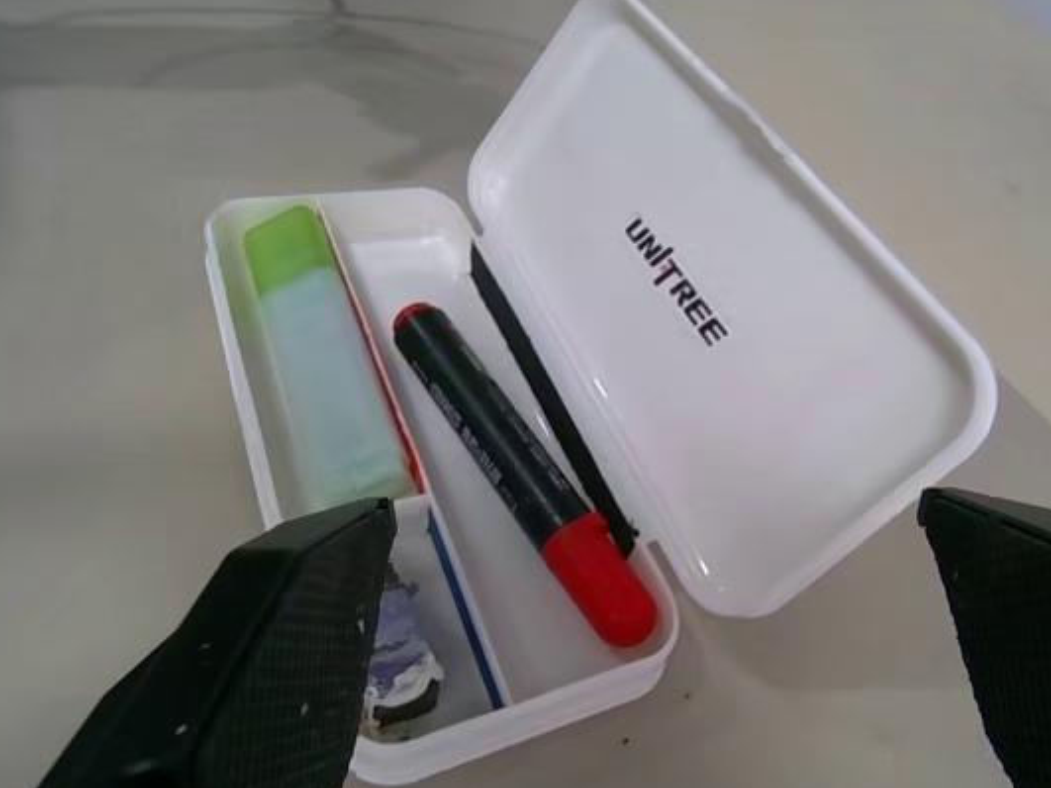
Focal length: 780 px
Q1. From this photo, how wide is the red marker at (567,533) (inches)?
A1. 0.6 inches

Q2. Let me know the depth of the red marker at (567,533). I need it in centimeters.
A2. 19.1 centimeters

